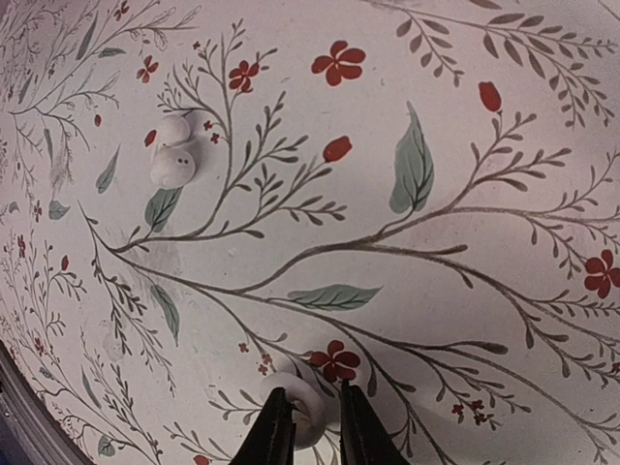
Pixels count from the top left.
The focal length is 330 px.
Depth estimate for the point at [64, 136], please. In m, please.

0.157

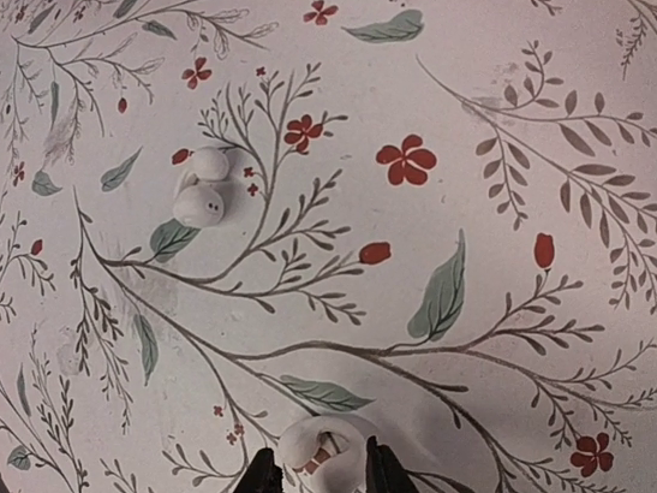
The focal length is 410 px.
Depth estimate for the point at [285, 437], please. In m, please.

0.114

